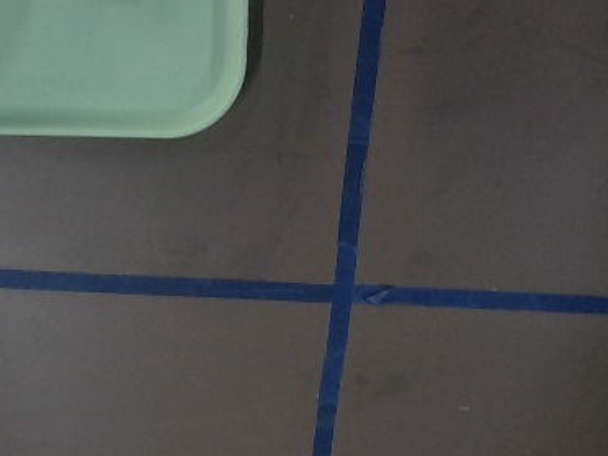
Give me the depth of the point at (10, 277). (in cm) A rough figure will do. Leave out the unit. 35
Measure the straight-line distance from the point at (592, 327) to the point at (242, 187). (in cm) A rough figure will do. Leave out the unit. 19
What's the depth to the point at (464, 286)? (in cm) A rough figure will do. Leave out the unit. 38
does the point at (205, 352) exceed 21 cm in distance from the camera Yes.
